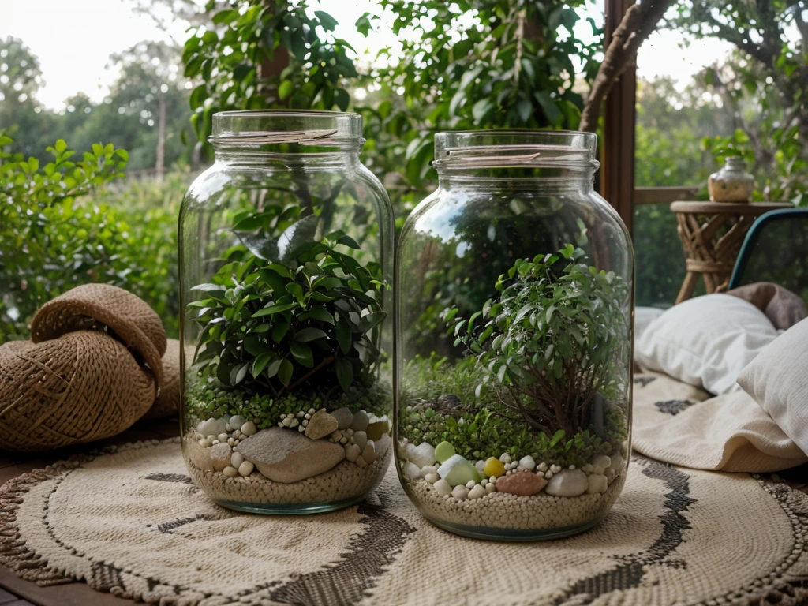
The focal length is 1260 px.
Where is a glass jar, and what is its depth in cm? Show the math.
Position in the image: (514, 338)
Edge pixels: (510, 538), (517, 131)
Apparent size = √((517 - 510)² + (538 - 131)²) = 407 px
True size ≈ 27.3 cm
Depth = focal length · true size / apparent size = 1260 · 27.3 / 407 = 84.5 cm
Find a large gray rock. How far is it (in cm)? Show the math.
Position in the image: (289, 454)
Edge pixels: (235, 449), (343, 458)
Apparent size = √((343 - 235)² + (458 - 449)²) = 108 px
True size ≈ 7.5 cm
Depth = focal length · true size / apparent size = 1260 · 7.5 / 108 = 87.5 cm
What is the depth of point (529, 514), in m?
0.82
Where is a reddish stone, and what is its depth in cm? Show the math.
Position in the image: (521, 483)
Edge pixels: (496, 484), (546, 482)
Apparent size = √((546 - 496)² + (484 - 482)²) = 50 px
True size ≈ 3.2 cm
Depth = focal length · true size / apparent size = 1260 · 3.2 / 50 = 80.6 cm
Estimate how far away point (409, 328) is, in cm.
89.6
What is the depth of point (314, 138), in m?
0.89
